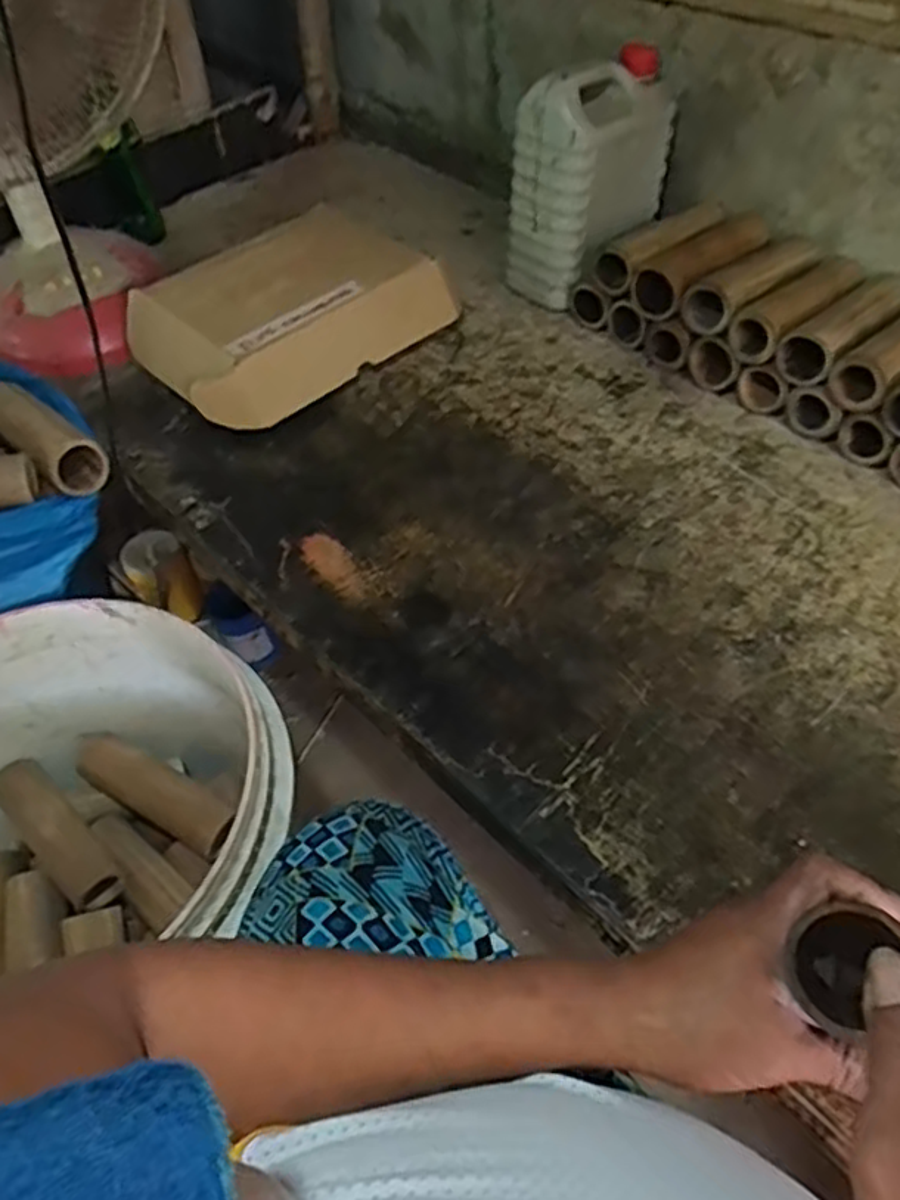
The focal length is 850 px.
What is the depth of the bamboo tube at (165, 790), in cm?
86.6
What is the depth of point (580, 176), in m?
0.90
